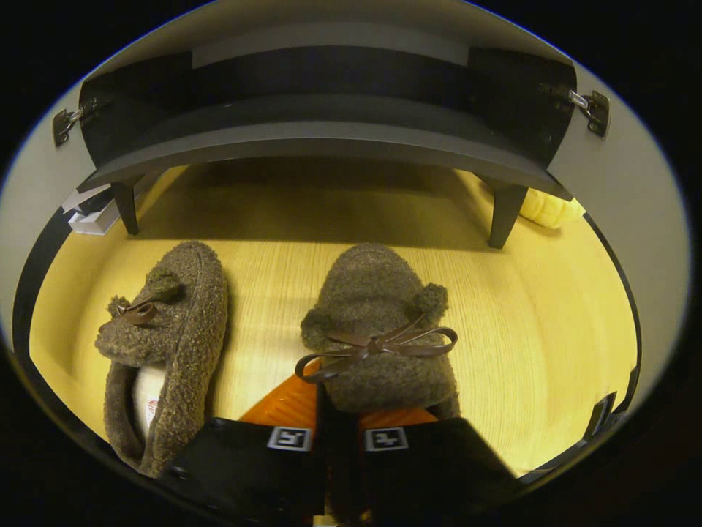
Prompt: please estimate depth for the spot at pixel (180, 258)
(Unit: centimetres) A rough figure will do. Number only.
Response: 14

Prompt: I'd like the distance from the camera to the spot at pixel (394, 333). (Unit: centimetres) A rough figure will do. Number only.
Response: 11

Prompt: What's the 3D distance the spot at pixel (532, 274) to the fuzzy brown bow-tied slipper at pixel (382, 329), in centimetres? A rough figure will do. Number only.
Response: 23

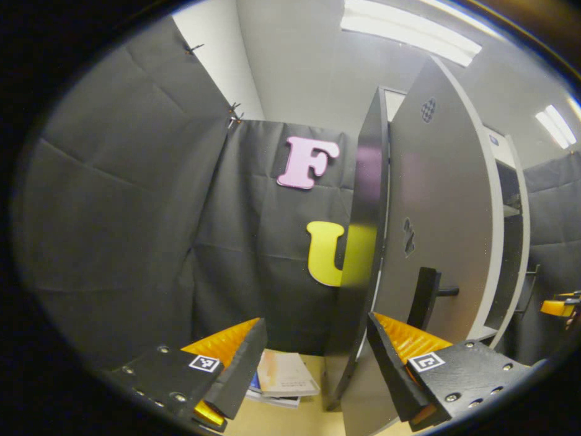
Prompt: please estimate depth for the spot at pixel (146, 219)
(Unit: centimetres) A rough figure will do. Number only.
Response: 74

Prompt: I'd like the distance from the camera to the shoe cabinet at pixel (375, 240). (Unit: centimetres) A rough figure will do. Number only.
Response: 43

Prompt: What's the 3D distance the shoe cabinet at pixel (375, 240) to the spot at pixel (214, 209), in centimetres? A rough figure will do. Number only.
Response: 101

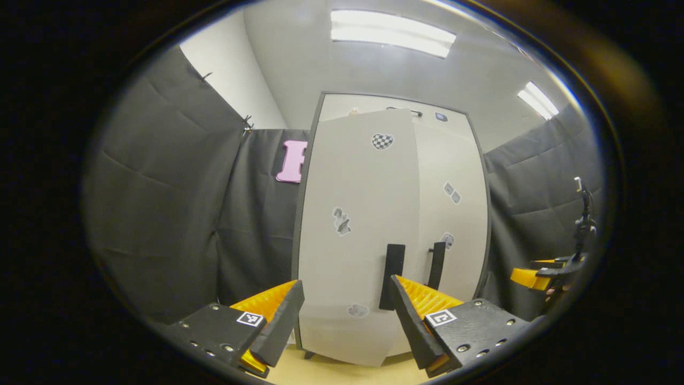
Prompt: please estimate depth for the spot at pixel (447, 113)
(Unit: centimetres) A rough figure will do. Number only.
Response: 52

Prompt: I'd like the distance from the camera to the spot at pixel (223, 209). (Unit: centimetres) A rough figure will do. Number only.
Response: 110

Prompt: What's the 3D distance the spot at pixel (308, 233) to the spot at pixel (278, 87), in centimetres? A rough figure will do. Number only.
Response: 314

